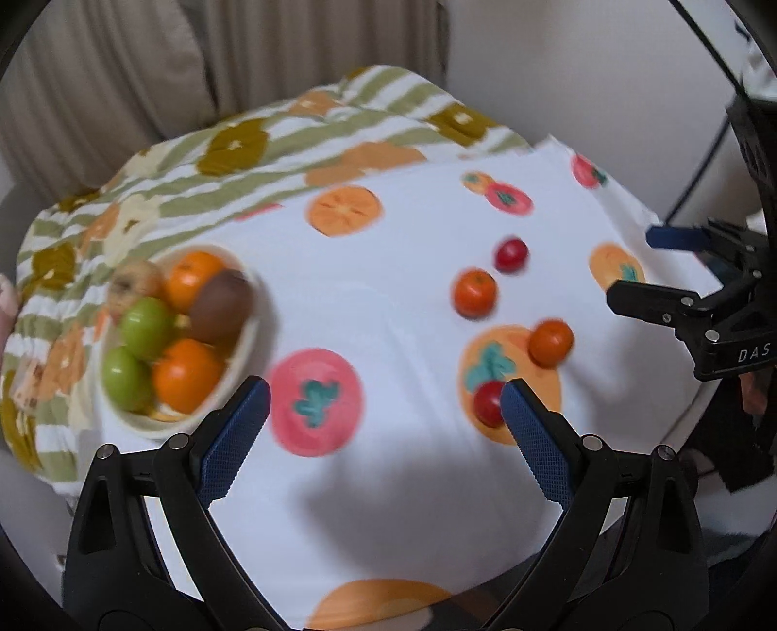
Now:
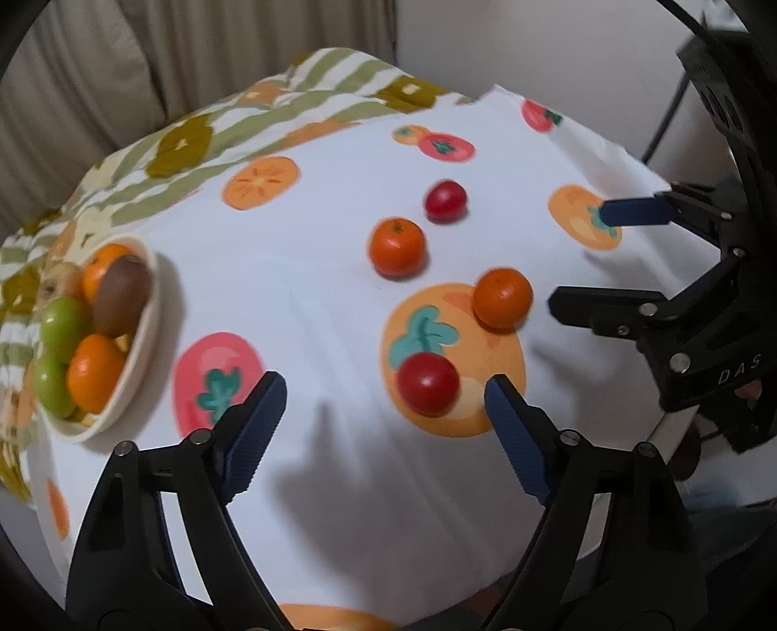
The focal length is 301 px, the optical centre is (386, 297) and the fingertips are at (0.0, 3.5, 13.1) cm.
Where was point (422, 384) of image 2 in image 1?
[491, 404]
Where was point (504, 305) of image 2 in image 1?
[553, 349]
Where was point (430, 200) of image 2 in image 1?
[500, 254]
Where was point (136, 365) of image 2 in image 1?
[238, 373]
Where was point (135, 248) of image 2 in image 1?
[229, 261]
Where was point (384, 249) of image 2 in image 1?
[468, 295]
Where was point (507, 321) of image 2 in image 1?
[554, 359]
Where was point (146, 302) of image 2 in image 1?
[248, 315]
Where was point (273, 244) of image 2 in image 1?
[364, 275]
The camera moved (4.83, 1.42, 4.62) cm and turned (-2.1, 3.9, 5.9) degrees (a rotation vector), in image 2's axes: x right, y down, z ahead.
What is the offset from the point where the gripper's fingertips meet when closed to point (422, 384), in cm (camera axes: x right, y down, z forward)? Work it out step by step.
In image 1: (491, 404)
Lens distortion: too large to triangulate
Depth ≈ 14.1 cm
Right of the camera = (x - centre x) * depth / focal length = (422 - 386) * 14.1 / 301 = 1.7 cm
Down from the camera = (y - centre y) * depth / focal length = (384 - 297) * 14.1 / 301 = 4.1 cm
From the fingertips = (right, down, depth) - fingertips = (1.7, 4.1, 14.1) - (0.0, 3.5, 13.1) = (1.7, 0.6, 1.0) cm
Between the fingers? maybe
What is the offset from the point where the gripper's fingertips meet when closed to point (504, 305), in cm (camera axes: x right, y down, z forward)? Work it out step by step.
In image 1: (553, 349)
Lens distortion: too large to triangulate
Depth ≈ 15.9 cm
Right of the camera ≈ 6.6 cm
Down from the camera ≈ 0.4 cm
From the fingertips = (right, down, depth) - fingertips = (6.6, 0.4, 15.9) - (0.0, 3.5, 13.1) = (6.6, -3.1, 2.8) cm
Between the fingers? no
